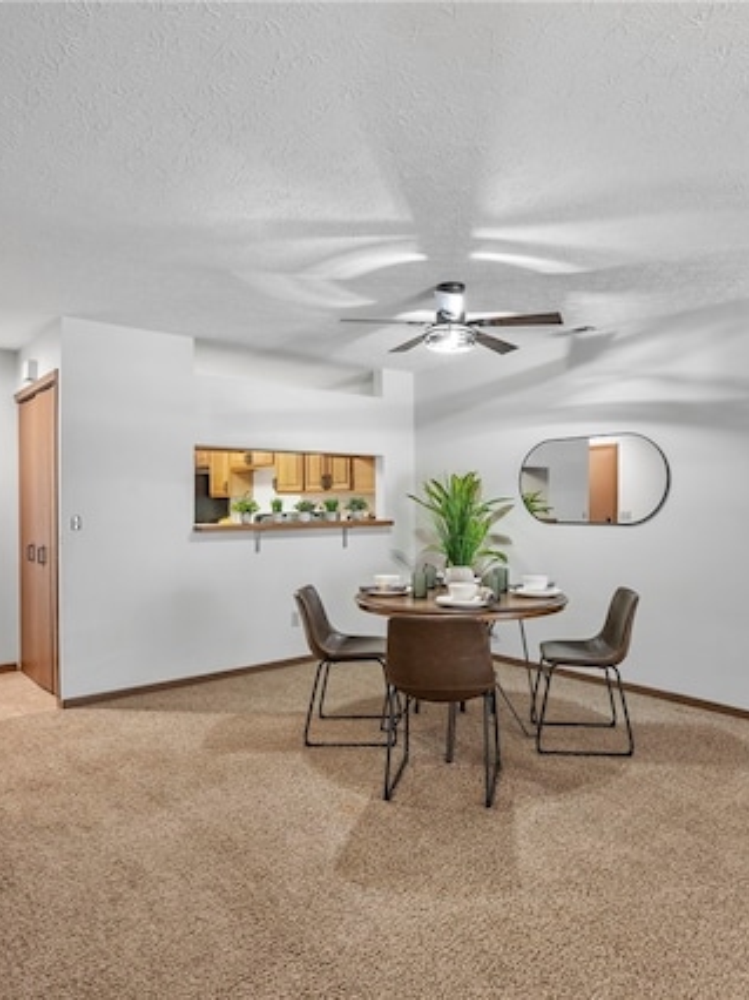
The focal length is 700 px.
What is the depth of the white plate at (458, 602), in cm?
345.2
